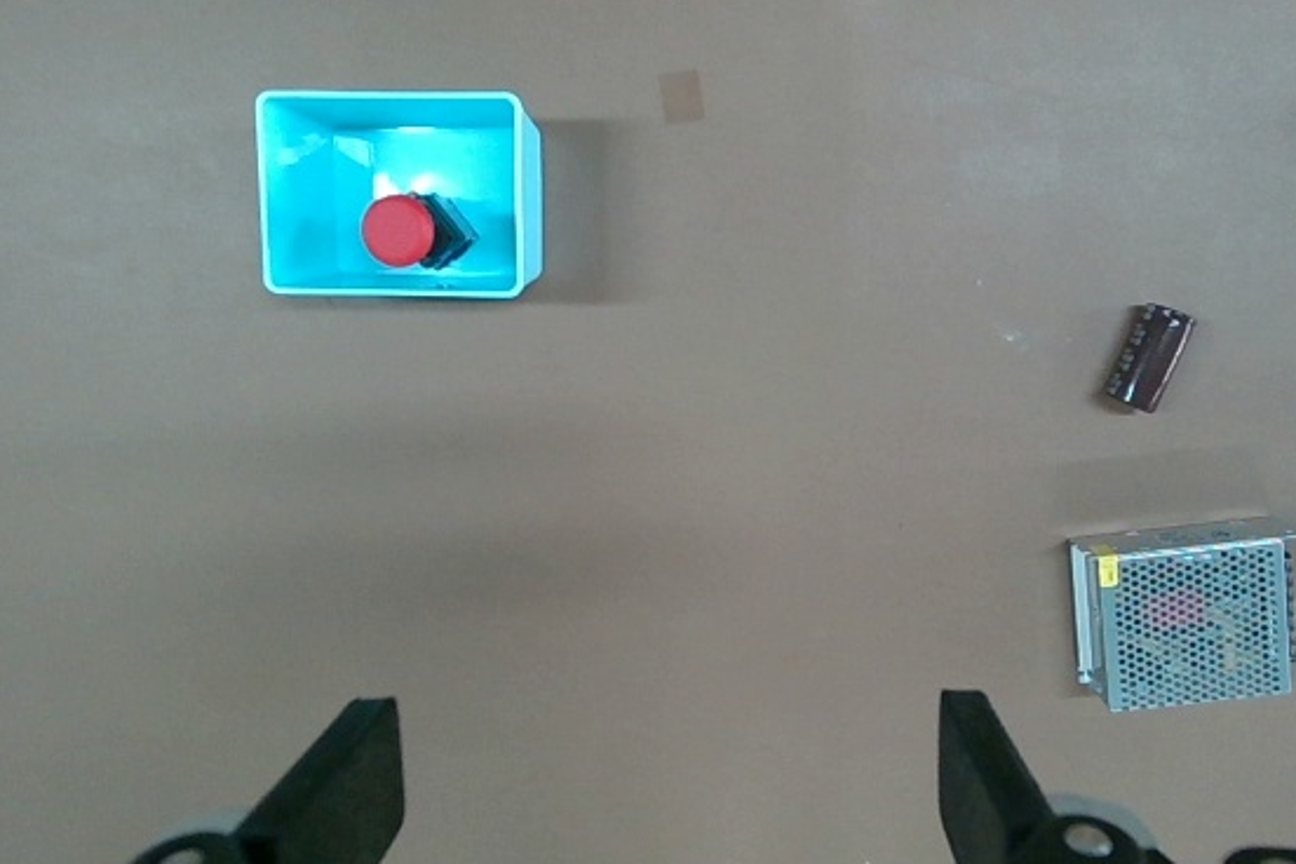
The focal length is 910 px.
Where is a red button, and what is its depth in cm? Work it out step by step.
Location: (400, 221)
Edges: (362, 231), (433, 231)
Span in the image = 433 - 362 = 71 px
Actual span ≈ 3.7 cm
Distance = focal length · actual span / span in the image = 910 · 3.7 / 71 = 47.4 cm
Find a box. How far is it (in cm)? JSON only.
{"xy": [336, 151], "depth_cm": 54.9}
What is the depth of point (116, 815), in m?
0.613
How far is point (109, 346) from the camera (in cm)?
57.2
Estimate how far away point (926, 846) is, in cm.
59.6
